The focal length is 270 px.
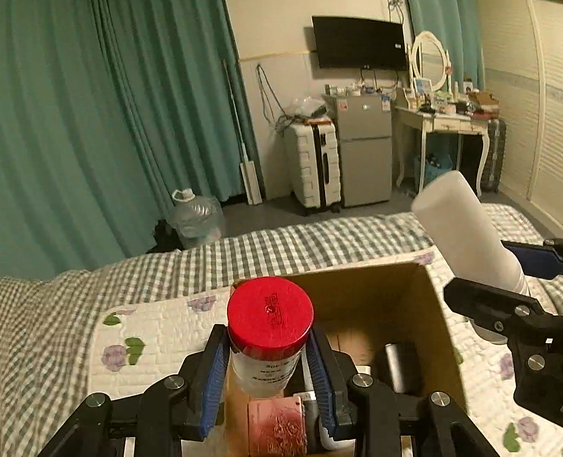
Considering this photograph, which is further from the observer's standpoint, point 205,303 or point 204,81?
point 204,81

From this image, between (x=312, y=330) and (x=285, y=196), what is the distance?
7.258 feet

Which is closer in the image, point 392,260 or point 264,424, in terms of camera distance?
point 264,424

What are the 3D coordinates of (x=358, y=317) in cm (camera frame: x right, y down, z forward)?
(10.8, 12.0, 34.4)

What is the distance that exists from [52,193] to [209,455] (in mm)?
1252

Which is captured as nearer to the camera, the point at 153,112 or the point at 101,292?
the point at 101,292

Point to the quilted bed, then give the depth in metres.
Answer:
(145, 340), 0.324 metres

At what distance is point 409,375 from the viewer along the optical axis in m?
0.250

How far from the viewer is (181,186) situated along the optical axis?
2.145 m

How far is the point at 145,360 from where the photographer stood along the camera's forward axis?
11.78 inches

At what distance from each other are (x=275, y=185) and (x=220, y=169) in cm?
48.0

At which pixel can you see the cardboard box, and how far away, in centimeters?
(441, 327), 22.7 centimeters

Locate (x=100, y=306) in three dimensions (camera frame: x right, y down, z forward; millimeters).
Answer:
(-329, 133, 388)

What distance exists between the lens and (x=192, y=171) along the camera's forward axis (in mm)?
2095

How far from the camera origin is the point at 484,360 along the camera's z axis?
0.875 ft

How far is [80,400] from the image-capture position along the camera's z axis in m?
0.234

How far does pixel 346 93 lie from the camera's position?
1628mm

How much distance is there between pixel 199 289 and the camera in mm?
409

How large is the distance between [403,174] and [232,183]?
146.9 cm
